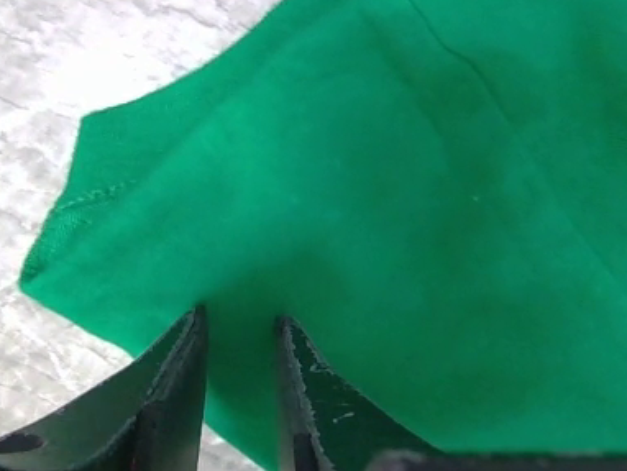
> Can you tell how far point (581, 51) is from the camera? No need to be exact.
about 129 mm
> Can you tell how far point (342, 310) is from the camera? No need to be exact.
about 152 mm
> Can you tell how far point (485, 381) is from the camera? No need to be exact.
about 154 mm
> Can you tell how far point (416, 4) is from the camera? No need to be exact.
about 127 mm
> Can you tell how far point (417, 74) is from the camera? No need to be exact.
about 132 mm
